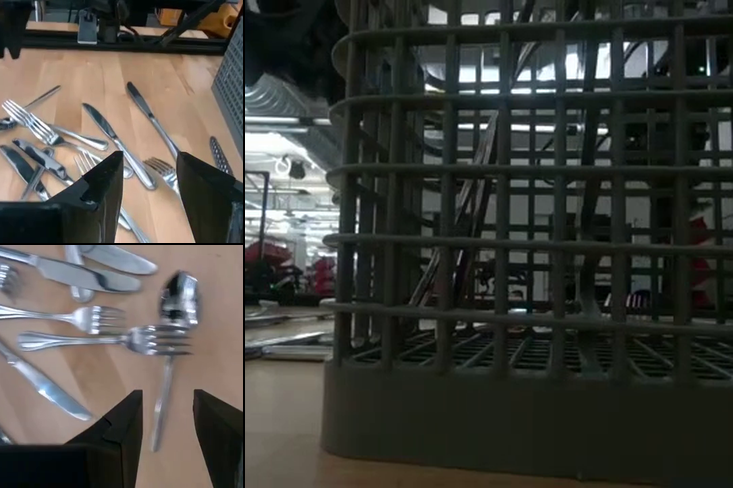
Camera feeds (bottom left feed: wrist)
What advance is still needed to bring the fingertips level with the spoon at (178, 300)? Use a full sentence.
Ignoring sideways offset, the spoon at (178, 300) is ahead of the fingertips along the gripper's axis by 100 millimetres.

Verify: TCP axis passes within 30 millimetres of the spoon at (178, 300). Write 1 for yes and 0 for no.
0

